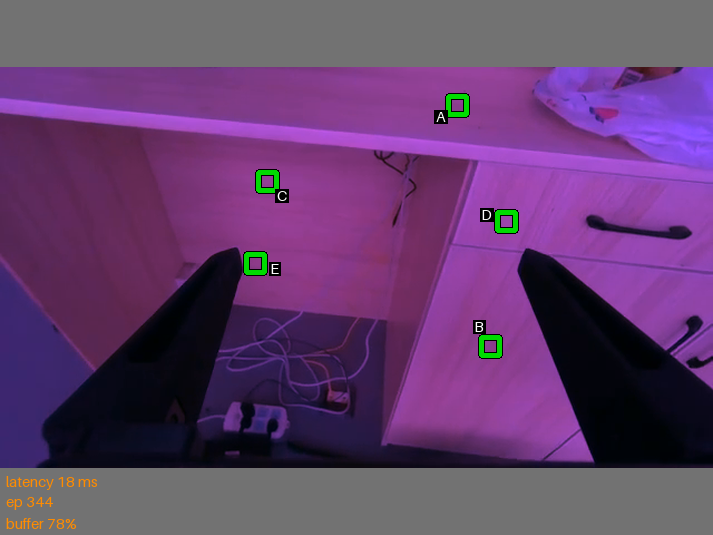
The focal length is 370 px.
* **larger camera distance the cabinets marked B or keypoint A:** The cabinets marked B
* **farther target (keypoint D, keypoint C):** Keypoint C
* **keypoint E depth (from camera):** 124.9 centimetres
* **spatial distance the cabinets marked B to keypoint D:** 28.8 centimetres
